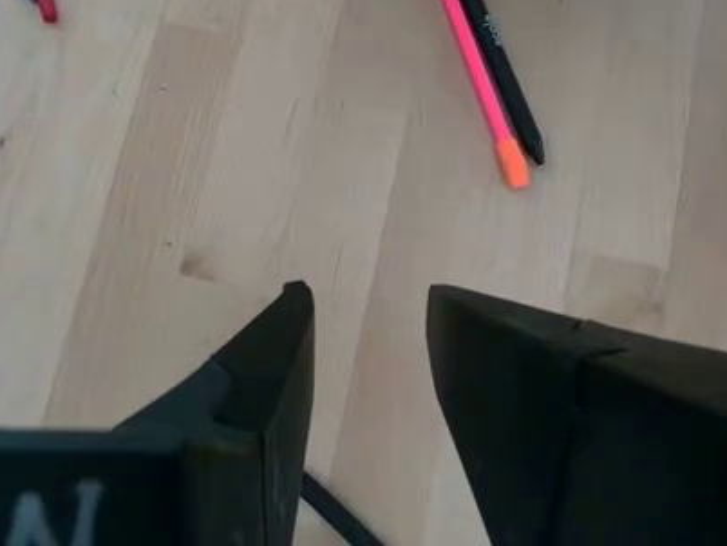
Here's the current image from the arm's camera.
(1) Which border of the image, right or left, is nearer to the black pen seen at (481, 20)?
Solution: right
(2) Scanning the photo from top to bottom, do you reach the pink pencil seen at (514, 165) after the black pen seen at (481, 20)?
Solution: yes
